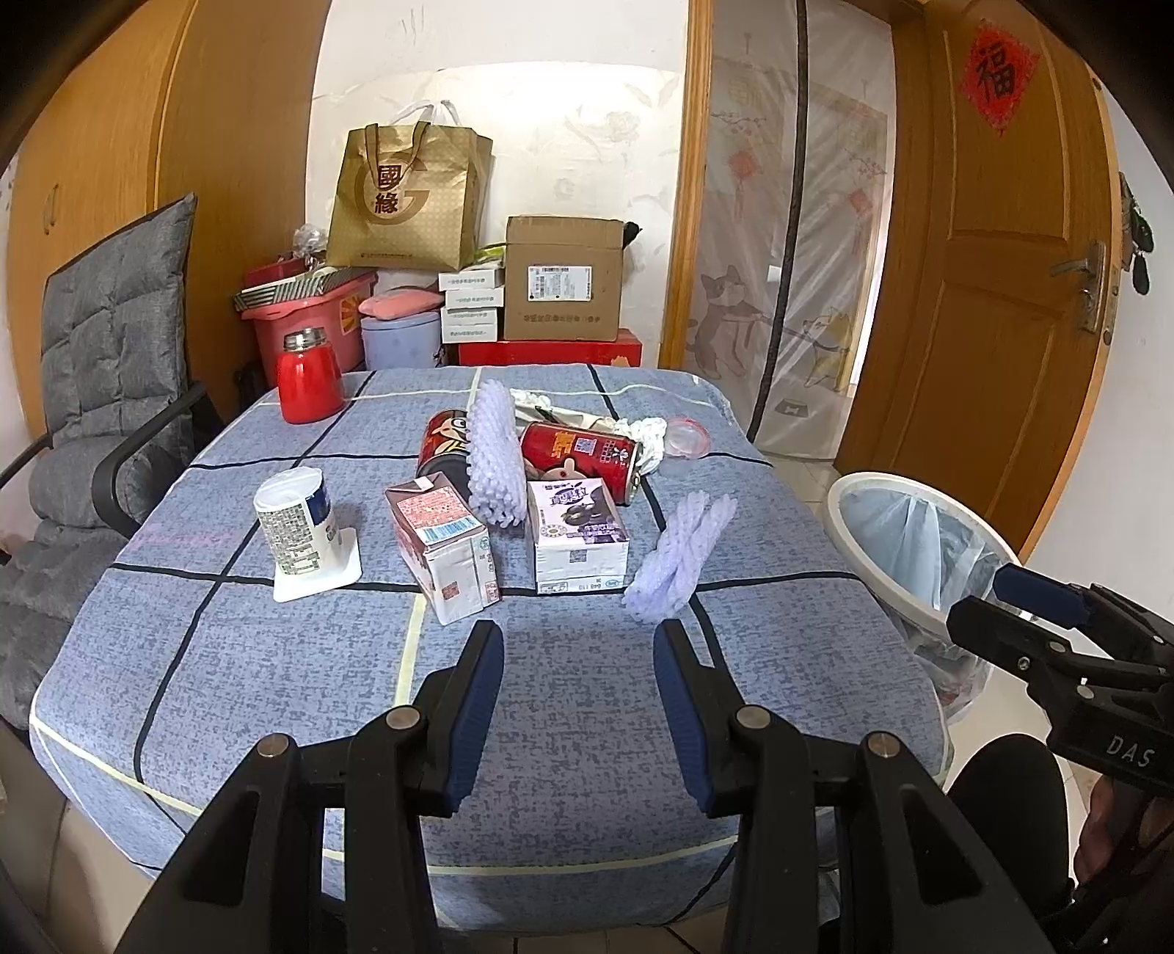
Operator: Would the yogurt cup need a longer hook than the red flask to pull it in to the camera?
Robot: no
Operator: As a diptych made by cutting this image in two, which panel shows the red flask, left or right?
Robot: left
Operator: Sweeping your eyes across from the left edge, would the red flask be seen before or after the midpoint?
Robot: before
